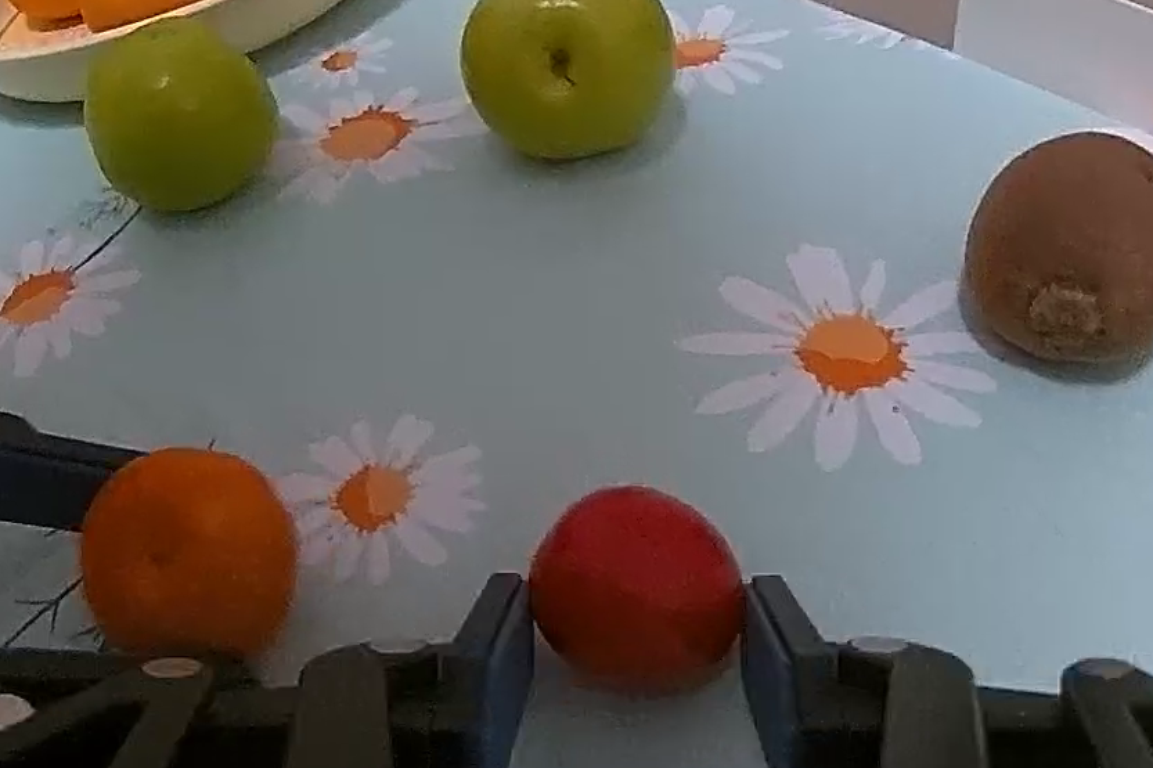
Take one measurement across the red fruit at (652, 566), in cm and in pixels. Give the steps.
Physical size ≈ 2.8 cm
Edge pixels: (589, 678), (688, 505)
Apparent size = √((688 − 589)² + (678 − 505)²) = 199 px
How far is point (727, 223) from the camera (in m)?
0.245
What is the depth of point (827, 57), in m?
0.293
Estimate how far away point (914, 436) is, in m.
0.197
